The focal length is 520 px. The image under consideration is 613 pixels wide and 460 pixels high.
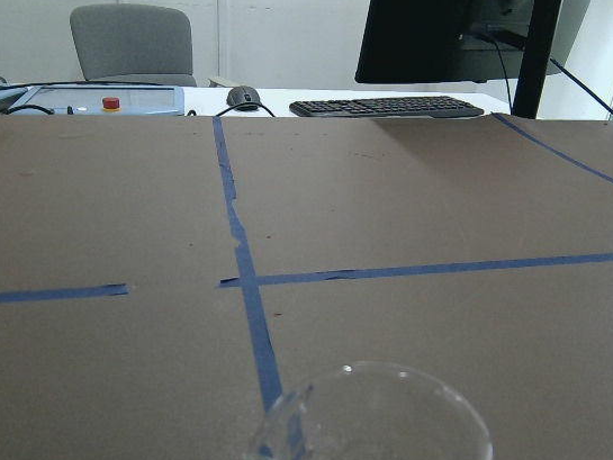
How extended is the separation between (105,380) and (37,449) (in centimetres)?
4.2

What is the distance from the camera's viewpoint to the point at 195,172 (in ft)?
1.616

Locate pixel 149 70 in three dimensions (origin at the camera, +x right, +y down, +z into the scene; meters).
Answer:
(-0.607, -0.617, 2.036)

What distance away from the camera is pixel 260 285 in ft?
1.063

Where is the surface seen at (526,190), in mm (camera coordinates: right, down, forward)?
(216, -39, 506)

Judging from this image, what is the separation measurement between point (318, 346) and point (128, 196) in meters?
0.240

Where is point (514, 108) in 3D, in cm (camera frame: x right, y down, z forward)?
(33.8, -19.8, 84.0)

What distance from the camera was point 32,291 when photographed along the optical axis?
30.3 centimetres

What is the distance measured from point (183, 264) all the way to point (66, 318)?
8.0 cm

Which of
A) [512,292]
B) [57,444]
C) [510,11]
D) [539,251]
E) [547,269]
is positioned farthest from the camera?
[510,11]

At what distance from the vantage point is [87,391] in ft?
0.772

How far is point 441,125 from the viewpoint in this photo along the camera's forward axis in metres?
0.709

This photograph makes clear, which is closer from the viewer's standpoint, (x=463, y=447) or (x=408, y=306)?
(x=463, y=447)

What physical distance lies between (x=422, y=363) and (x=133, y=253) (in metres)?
0.201

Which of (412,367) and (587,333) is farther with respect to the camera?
(587,333)

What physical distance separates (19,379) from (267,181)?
0.285 m

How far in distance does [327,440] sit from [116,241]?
0.715 feet

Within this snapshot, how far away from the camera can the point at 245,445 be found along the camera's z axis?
0.213 metres

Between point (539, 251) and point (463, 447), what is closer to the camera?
point (463, 447)

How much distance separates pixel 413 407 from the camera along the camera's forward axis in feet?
0.774

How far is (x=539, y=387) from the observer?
0.254 m

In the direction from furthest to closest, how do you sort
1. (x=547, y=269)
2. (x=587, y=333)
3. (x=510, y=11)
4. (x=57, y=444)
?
(x=510, y=11) → (x=547, y=269) → (x=587, y=333) → (x=57, y=444)

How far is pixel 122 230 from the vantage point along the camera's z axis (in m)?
0.380
